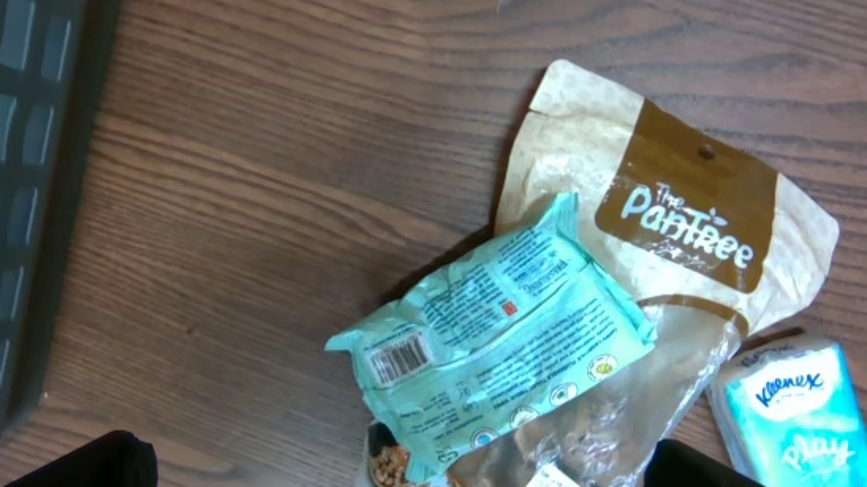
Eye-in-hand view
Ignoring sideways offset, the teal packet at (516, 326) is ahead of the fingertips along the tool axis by 11 cm.
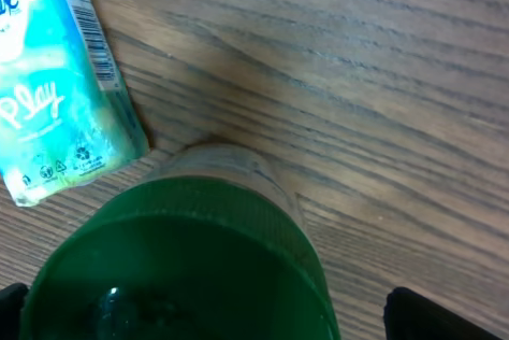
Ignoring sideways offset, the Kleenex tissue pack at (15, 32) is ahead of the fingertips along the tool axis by 5 cm.
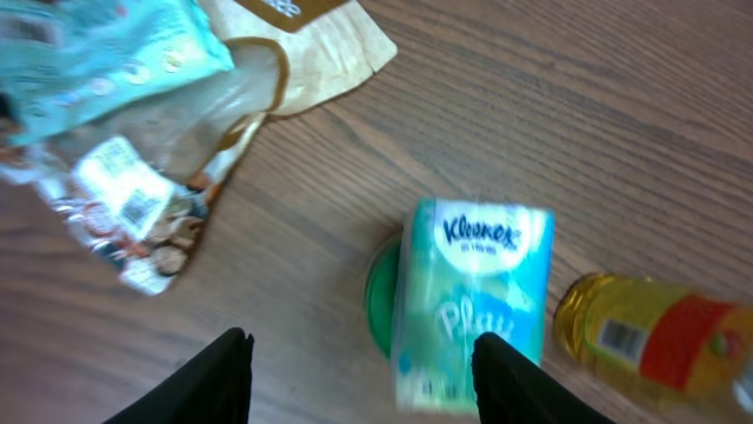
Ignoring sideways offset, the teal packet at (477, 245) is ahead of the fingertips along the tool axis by 5 cm.
